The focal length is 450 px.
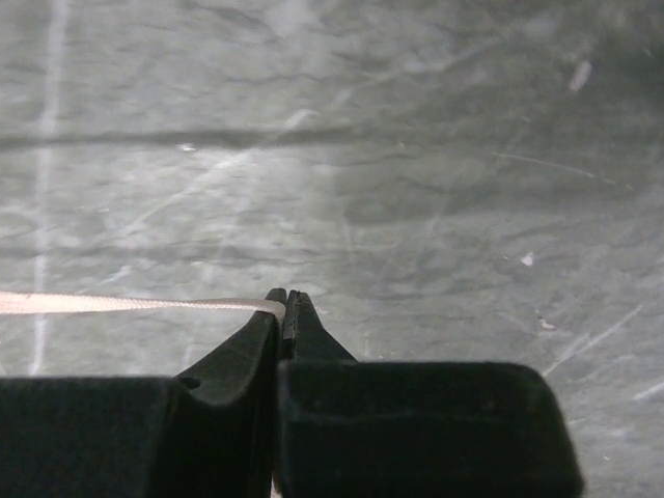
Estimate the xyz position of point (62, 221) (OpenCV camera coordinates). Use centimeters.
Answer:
(-11.3, -1.1, 18.1)

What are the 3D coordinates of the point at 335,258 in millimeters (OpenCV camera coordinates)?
(1, 4, 181)

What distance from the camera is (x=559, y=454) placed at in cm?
3.2

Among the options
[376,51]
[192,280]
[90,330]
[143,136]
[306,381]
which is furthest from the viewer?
[90,330]

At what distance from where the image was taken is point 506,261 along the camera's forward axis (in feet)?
0.579

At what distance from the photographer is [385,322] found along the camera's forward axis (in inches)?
7.80

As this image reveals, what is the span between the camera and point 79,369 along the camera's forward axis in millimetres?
235

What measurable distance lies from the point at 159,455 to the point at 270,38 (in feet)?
0.433

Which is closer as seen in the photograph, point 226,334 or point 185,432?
point 185,432

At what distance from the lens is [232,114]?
151 mm

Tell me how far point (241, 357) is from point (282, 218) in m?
0.089

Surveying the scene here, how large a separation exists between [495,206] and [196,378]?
12.3 cm

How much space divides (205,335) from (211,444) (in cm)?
17.4

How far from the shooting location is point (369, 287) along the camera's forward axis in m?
0.188

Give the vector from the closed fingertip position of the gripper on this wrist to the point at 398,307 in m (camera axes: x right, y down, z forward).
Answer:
(0.042, 0.007, 0.044)

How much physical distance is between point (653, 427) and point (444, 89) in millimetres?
198

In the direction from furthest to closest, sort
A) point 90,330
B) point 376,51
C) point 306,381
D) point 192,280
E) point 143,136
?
1. point 90,330
2. point 192,280
3. point 143,136
4. point 376,51
5. point 306,381

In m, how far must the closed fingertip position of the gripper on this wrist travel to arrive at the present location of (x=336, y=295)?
0.046

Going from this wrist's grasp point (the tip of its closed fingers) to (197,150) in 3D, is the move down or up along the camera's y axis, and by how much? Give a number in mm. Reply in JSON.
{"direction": "up", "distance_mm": 53}

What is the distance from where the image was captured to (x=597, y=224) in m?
0.165

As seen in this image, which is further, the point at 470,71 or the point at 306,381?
the point at 470,71

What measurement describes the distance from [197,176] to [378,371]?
14.6cm

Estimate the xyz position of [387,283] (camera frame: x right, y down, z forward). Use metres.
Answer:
(0.022, 0.014, 0.186)

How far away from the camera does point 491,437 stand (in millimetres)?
32

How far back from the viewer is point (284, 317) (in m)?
0.121

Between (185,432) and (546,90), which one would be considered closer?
(185,432)

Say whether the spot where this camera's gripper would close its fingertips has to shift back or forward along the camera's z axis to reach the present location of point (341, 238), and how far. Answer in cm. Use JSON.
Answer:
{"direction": "forward", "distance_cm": 2.7}
